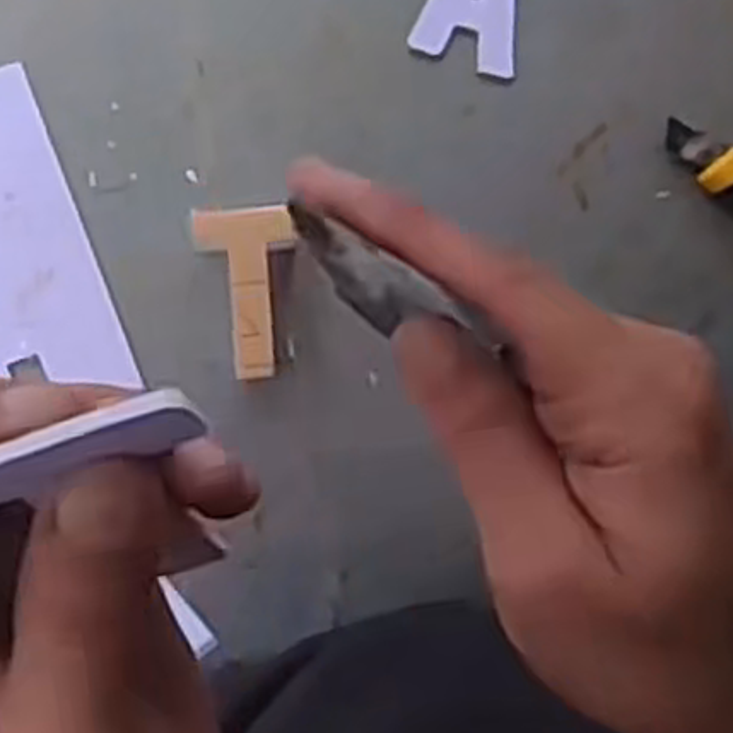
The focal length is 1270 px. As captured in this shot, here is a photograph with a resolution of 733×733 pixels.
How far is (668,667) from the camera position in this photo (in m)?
0.26

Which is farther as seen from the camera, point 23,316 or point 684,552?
point 23,316

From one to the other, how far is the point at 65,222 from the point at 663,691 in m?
0.47

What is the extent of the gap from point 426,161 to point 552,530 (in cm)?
43.9

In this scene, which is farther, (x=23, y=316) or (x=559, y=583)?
(x=23, y=316)

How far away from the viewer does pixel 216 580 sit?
2.206 ft

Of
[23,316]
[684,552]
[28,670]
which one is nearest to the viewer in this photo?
[28,670]

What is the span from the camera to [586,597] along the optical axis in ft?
0.86

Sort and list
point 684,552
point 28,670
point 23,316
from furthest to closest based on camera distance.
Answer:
point 23,316, point 684,552, point 28,670

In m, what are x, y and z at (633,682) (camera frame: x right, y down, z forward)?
(0.057, 0.067, 0.267)

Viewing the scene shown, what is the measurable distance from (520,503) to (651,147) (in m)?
0.47

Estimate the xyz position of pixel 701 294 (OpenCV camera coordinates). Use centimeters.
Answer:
(18.6, -4.0, 70.2)

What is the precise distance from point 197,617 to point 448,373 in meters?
0.43

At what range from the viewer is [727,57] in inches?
27.83

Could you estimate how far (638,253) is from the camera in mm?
685

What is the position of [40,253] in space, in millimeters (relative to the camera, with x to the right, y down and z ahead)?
(-170, -59, 662)

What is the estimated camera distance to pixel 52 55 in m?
0.66

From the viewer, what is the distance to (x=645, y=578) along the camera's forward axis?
0.843 ft

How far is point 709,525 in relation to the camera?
10.05 inches

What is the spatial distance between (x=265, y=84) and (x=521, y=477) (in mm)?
453

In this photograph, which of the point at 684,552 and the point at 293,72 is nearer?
the point at 684,552

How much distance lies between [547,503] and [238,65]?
463mm

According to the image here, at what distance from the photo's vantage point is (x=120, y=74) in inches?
26.18
